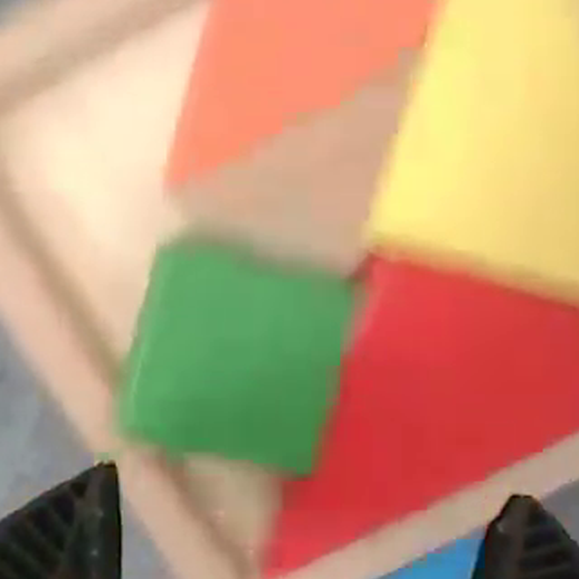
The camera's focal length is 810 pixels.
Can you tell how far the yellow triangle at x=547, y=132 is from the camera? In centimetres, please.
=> 13.7 centimetres
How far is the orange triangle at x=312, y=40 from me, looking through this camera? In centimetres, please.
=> 13.3 centimetres
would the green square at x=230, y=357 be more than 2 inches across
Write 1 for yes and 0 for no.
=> 0
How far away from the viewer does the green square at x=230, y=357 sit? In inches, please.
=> 5.6 inches
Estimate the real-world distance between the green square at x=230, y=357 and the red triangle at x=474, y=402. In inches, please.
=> 1.8 inches
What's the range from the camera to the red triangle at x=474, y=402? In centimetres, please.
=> 14.9 centimetres
